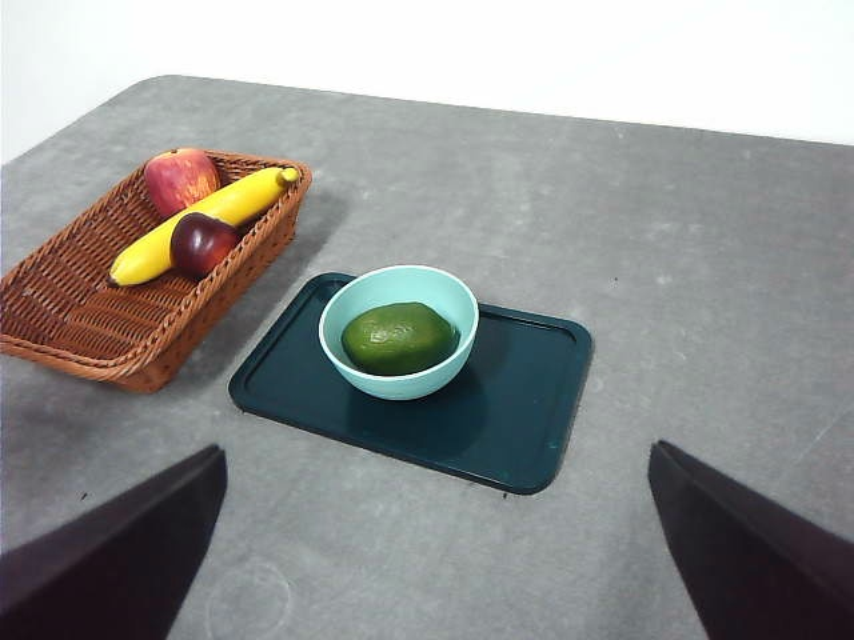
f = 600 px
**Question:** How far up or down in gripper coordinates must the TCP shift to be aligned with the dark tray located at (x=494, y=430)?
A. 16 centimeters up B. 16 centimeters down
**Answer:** B

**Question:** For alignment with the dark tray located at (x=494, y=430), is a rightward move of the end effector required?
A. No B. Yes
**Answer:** B

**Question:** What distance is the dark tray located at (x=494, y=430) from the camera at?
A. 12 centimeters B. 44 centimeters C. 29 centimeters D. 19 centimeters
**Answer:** B

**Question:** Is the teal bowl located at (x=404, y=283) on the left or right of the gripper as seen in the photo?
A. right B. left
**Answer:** B

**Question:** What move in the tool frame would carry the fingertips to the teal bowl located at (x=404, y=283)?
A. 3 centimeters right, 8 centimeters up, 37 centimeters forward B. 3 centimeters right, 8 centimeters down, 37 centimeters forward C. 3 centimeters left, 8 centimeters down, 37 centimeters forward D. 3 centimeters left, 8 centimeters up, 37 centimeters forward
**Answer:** C

